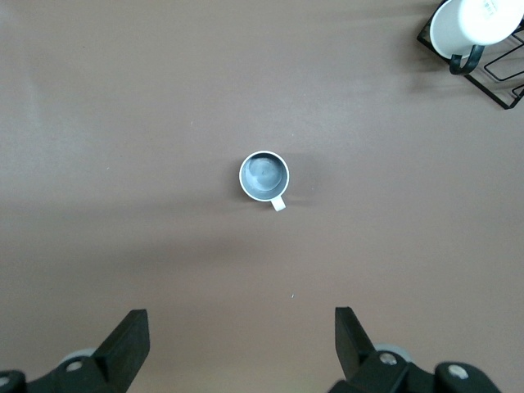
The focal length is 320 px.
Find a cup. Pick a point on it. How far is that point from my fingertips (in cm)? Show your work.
Where the fingertips would meet: pixel (243, 313), depth ≈ 16.4 cm
Cup: pixel (264, 172), depth ≈ 60.7 cm
Ahead = object depth - fingertip depth = 60.7 - 16.4 = 44.3 cm
Right of the fingertips ≈ 1.2 cm
Down from the fingertips ≈ -10.8 cm
Straight-line distance = sqrt(ahead^2 + right^2 + down^2) = sqrt(44.3^2 + 1.2^2 + (-10.8)^2) = 45.6 cm
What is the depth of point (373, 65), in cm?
58.7
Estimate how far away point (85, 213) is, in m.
0.630
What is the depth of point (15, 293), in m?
0.650
